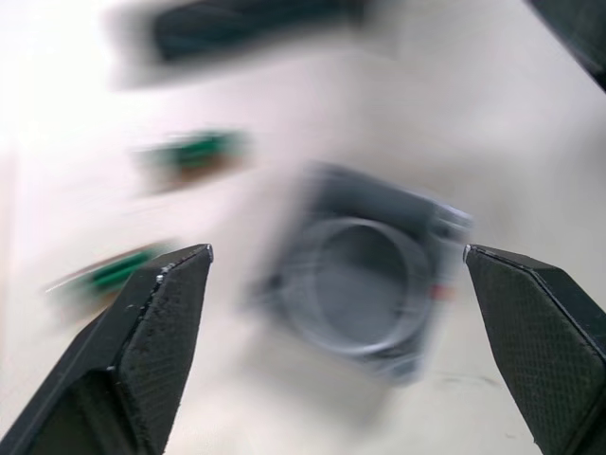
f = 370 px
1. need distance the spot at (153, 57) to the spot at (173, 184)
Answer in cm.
12.4 cm
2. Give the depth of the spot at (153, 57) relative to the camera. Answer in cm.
28.5 cm
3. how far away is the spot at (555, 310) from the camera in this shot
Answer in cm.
6.6 cm
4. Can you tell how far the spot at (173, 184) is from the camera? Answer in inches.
9.0 in
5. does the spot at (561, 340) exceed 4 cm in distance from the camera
yep
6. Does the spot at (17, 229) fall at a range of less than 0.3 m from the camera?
yep
